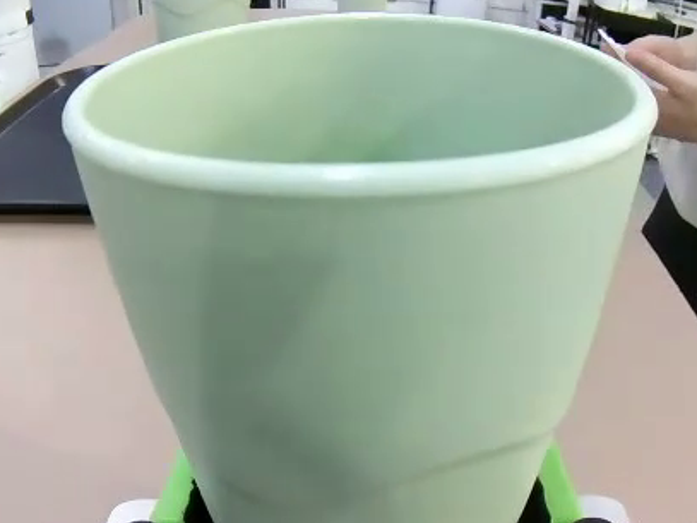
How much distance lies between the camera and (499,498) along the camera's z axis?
0.089 meters

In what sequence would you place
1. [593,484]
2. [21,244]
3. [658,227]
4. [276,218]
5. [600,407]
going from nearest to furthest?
[276,218] → [593,484] → [600,407] → [21,244] → [658,227]

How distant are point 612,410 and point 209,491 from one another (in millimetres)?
218

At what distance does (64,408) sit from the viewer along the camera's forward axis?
25.1cm

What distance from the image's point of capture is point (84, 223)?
0.383 metres

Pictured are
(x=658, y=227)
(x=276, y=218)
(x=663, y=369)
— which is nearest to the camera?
(x=276, y=218)

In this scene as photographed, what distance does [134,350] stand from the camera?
0.286 m

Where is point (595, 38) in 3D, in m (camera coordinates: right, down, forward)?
(1.194, -1.088, 2.726)

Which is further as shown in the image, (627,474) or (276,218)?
(627,474)

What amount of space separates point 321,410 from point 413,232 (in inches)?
1.00

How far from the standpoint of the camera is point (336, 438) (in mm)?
72

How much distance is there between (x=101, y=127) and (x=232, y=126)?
3.4 cm

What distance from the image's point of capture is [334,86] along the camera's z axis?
119mm

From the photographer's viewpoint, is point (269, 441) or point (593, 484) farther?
point (593, 484)

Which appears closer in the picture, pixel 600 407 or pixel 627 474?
pixel 627 474

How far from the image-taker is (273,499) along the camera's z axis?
8.4 centimetres

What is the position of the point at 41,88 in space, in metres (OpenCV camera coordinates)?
(-0.334, -0.190, 0.604)

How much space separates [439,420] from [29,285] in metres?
0.320

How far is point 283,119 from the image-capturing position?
0.389 ft

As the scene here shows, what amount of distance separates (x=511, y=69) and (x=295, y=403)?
2.80 inches

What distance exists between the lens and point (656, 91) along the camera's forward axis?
0.462 m

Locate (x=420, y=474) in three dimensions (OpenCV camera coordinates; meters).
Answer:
(0.009, 0.027, 0.077)

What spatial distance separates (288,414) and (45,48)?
15.332ft
